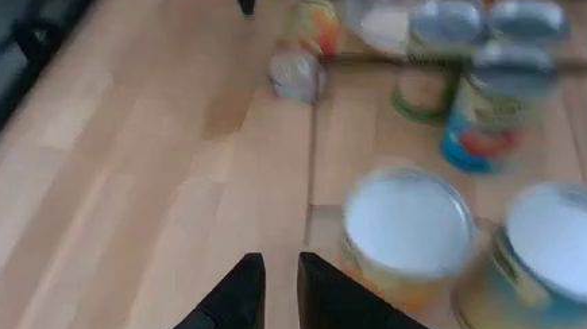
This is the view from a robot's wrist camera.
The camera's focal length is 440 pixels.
Sideways and up-down adjustment to point the claw at the silver lid at (528, 20)?
a: 10.0 inches right, 2.7 inches up
b: 10.0 inches left, 2.7 inches down
c: 10.0 inches right, 2.7 inches down
d: 10.0 inches left, 2.7 inches up
Answer: a: 10.0 inches right, 2.7 inches up
What's the approach-axis offset to the silver-topped can at (447, 22) from the fingertips?
a: 8.7 inches
b: 13.4 inches
Answer: b: 13.4 inches
20 inches forward along the gripper axis — would that still leave it short of the silver lid at (528, 20)?
a: No
b: Yes
Answer: a: No
How far must the arm move sideways so the gripper is aligned with the silver-topped can at (447, 22)?
a: 7.3 inches left
b: 7.3 inches right
Answer: b: 7.3 inches right
For pointing straight at the silver-topped can at (447, 22), is the needed shift up or down in the camera frame?
a: up
b: down
Answer: a: up
